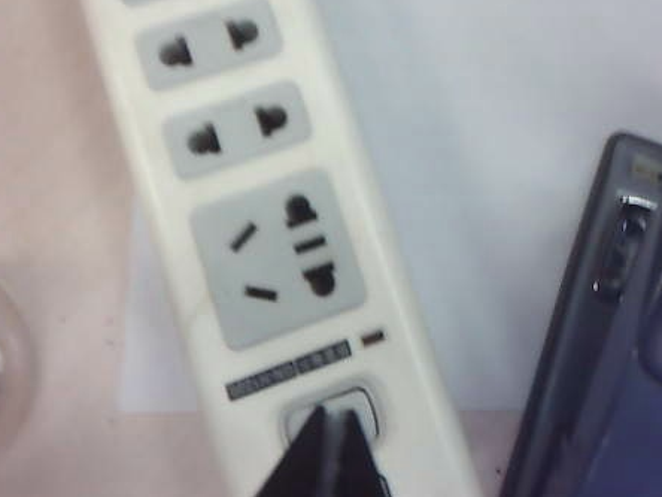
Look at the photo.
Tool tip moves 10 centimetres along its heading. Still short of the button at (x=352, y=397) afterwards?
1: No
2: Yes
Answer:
1
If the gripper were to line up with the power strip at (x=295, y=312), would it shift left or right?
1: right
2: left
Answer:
2
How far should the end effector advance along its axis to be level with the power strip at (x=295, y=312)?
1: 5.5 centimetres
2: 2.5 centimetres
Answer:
1
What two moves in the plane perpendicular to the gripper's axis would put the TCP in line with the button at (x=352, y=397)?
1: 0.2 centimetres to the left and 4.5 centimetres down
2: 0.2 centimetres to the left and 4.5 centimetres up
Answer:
1
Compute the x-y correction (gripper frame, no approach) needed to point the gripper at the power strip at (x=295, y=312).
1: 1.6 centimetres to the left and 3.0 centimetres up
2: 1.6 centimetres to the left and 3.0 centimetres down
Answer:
2
